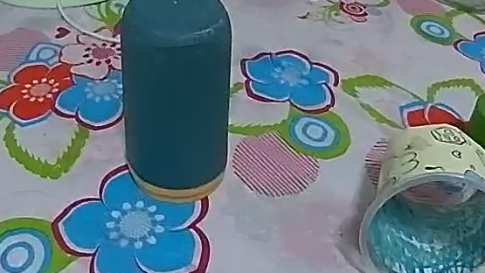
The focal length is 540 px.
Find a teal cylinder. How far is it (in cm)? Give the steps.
Position in the image: (176, 29)
Edge pixels: (123, 91), (228, 91)
Size in pixels = 228 - 123 = 105 px
Actual size ≈ 5.2 cm
Distance from the camera = focal length * actual size / size in pixels = 540 * 5.2 / 105 = 26.7 cm
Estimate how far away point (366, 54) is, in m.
0.431
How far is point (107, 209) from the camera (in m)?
0.297
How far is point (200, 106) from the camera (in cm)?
26.4
